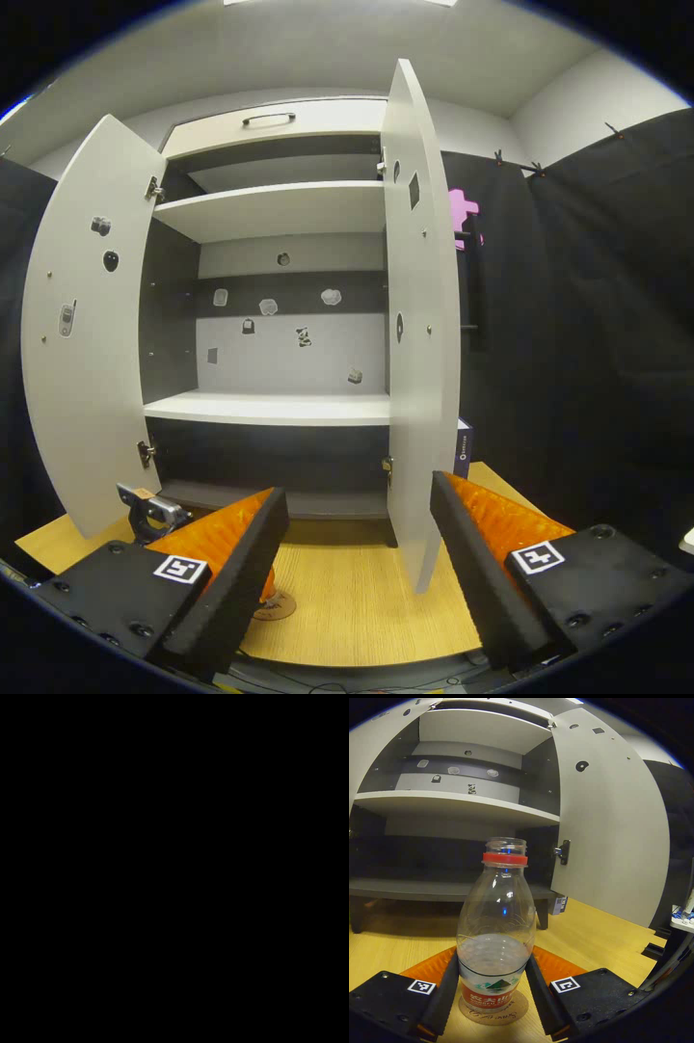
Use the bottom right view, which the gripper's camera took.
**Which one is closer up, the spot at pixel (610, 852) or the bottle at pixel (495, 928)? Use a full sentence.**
Comparing the spot at pixel (610, 852) with the bottle at pixel (495, 928), the nearer to the camera is the bottle at pixel (495, 928).

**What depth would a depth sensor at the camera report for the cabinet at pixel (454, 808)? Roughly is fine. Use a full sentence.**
The image puts the cabinet at pixel (454, 808) at a depth of 11 inches.

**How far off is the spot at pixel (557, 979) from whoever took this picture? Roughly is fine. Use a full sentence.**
The estimated depth of the spot at pixel (557, 979) from the camera is 3 inches.

